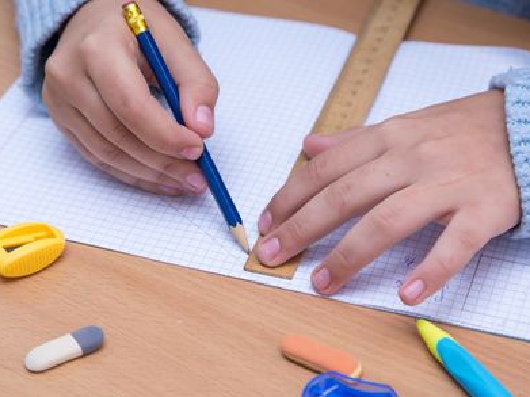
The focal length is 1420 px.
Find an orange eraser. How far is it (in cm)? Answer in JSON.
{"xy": [319, 355], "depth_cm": 72.8}
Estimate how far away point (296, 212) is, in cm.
80.2
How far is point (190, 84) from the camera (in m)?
0.806
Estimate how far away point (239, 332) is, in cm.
75.1
